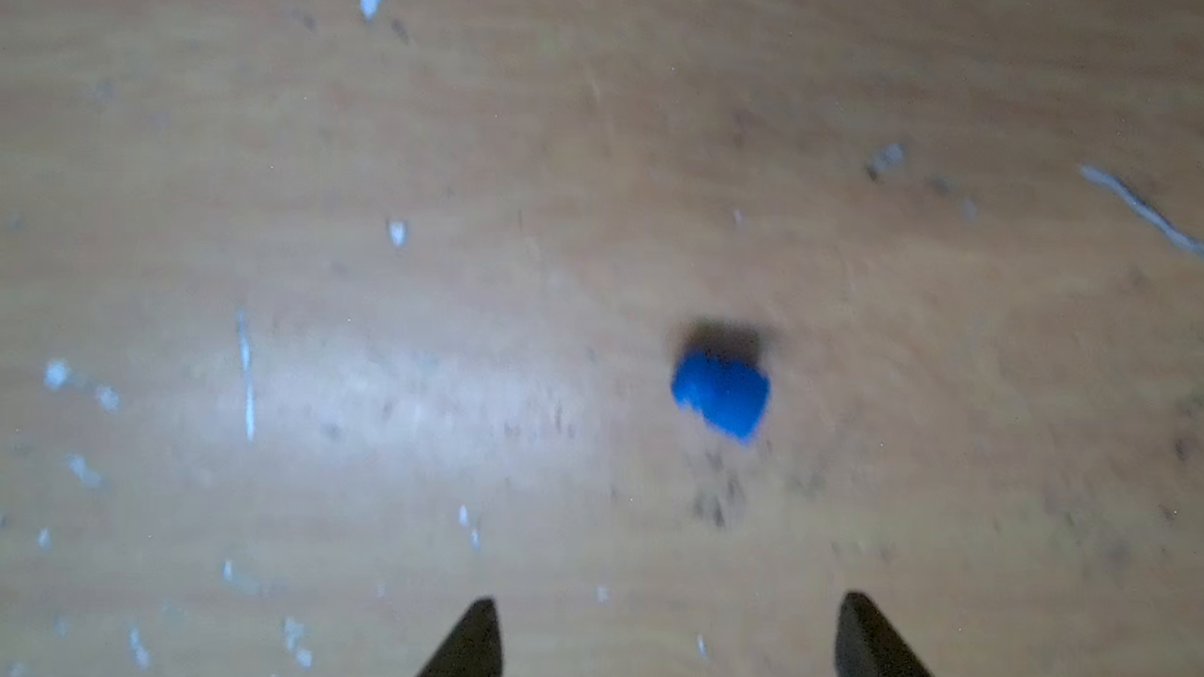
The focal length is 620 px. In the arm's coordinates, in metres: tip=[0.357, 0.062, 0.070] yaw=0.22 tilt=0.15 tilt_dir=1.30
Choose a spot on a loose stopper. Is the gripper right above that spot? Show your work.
Loose stopper: at (719, 391)
Where the gripper would land: (641, 413)
Gap right in the image ≈ 0.017 m
Gap up in the image ≈ 0.011 m
Image right, in the arm's axes = (cos(yaw), sin(yaw)) = (cos(0.22), sin(0.22)) = (0.976, 0.218)
Image up, in the arm's axes = (-sin(yaw), cos(yaw)) = (-0.218, 0.976)
Move = gap right × image right + gap up × image up = 0.017 × (0.976, 0.218) + 0.011 × (-0.218, 0.976) = (0.014, 0.014) m
New position = tip + move = (0.357, 0.062) + (0.014, 0.014) = (0.371, 0.076) m
Length of the move = √(0.014² + 0.014²) = 0.01980 m
Lined up (within 0.02 m)? 0.01980 < 0.02, so yes
